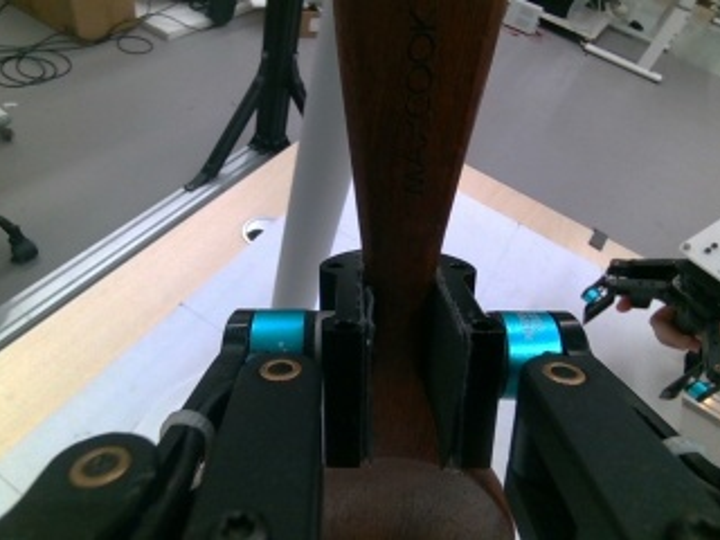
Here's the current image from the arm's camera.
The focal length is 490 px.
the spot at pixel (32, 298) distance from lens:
111.8 cm
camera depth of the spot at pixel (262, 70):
144.5 cm
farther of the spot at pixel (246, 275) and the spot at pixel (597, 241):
the spot at pixel (597, 241)
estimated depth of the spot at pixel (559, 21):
318.9 cm
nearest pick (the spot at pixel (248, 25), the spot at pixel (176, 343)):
the spot at pixel (176, 343)
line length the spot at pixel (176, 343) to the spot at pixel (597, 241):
62.1 cm
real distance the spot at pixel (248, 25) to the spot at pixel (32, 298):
170.4 cm
